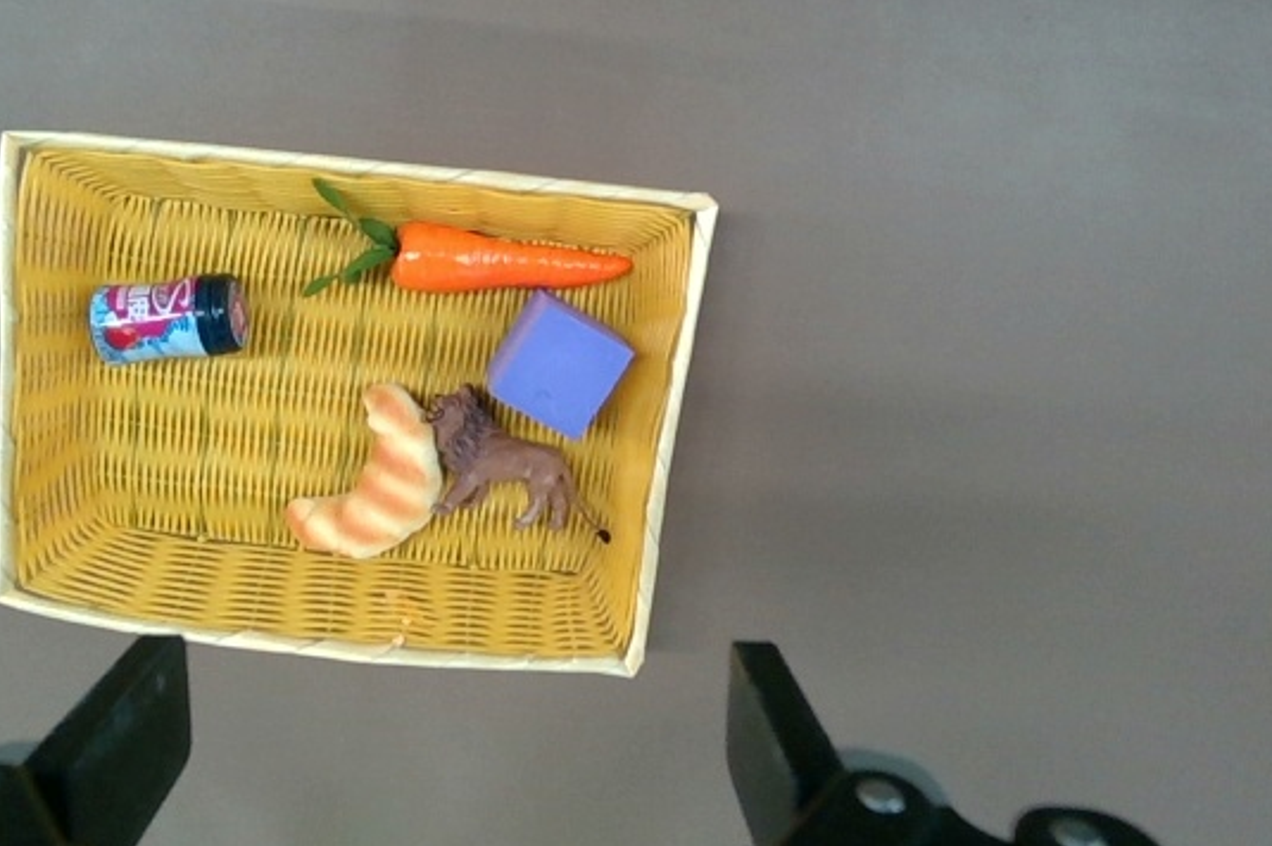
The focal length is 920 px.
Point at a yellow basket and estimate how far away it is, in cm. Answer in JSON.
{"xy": [150, 476], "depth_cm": 58.9}
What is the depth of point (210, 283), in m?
0.530
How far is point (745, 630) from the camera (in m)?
0.621
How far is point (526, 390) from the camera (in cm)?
52.4
